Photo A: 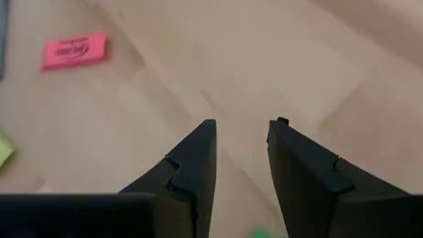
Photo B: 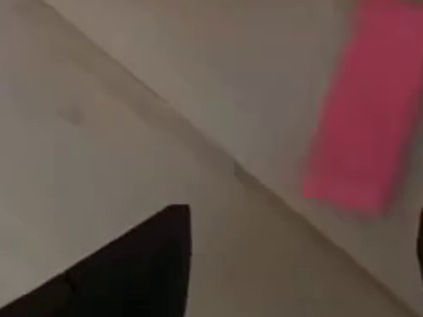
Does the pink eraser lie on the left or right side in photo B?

right

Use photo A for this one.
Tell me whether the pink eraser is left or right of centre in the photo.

left

